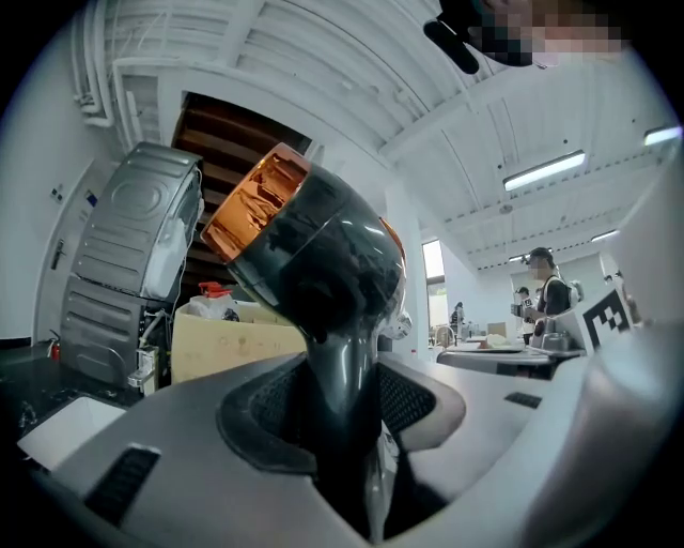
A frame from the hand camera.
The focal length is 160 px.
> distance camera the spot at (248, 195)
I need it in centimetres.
6.2 cm
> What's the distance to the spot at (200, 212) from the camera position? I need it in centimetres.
102.3 cm
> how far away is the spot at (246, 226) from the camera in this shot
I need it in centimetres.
6.3 cm
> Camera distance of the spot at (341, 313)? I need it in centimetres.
7.9 cm
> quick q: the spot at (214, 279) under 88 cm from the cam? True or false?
false
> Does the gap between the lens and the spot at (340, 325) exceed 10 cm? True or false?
false
